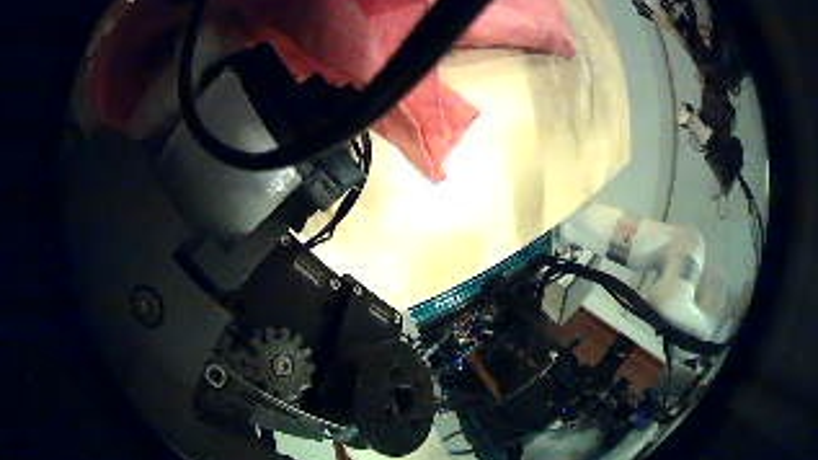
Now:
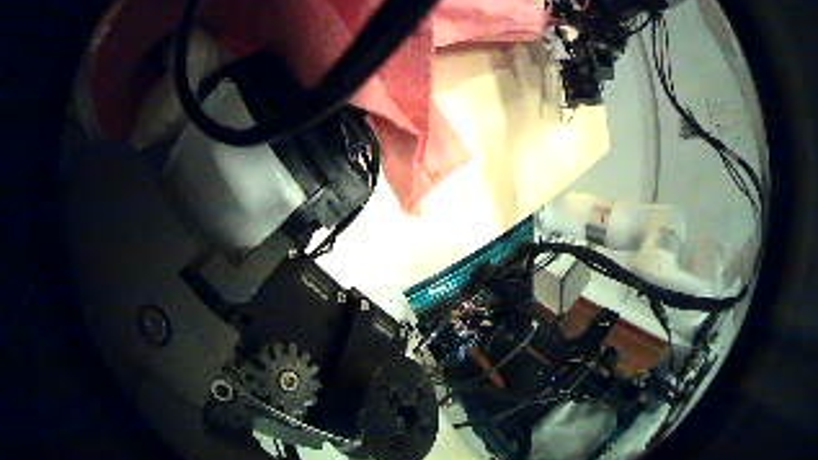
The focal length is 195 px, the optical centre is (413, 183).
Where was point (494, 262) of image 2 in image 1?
[505, 275]
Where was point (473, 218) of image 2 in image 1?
[493, 233]
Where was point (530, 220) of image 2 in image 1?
[548, 235]
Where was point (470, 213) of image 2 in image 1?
[491, 227]
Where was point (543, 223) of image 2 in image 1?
[562, 237]
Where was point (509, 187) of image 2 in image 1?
[534, 199]
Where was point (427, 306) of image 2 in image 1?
[430, 318]
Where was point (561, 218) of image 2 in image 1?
[582, 232]
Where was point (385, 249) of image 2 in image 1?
[391, 266]
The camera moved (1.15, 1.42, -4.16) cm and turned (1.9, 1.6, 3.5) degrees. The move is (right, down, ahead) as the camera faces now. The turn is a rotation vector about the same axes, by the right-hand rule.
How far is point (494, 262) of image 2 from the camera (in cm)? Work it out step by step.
Match in image 1: (505, 275)
Lens distortion: too large to triangulate
Depth ≈ 38.0 cm
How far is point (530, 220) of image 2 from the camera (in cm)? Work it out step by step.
Match in image 1: (548, 235)
Lens distortion: too large to triangulate
Depth ≈ 39.0 cm
